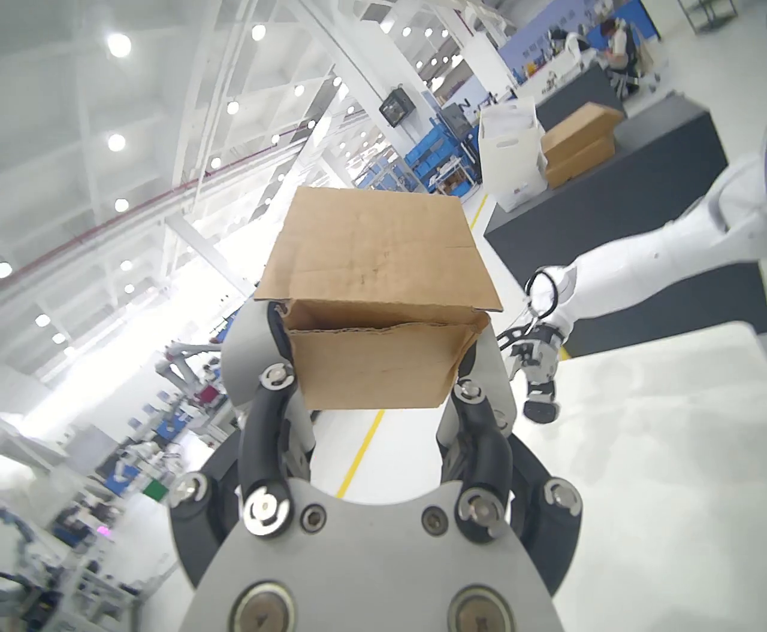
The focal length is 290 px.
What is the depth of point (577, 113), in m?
1.02
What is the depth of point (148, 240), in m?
6.23
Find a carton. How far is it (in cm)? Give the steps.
Pixel: (372, 287)
Opposite edges: (254, 296), (501, 305)
Size in pixels = √((501 - 254)² + (305 - 296)²) = 247 px
Actual size ≈ 8.3 cm
Distance = focal length · actual size / size in pixels = 290 · 8.3 / 247 = 9.7 cm
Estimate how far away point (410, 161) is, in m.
6.60
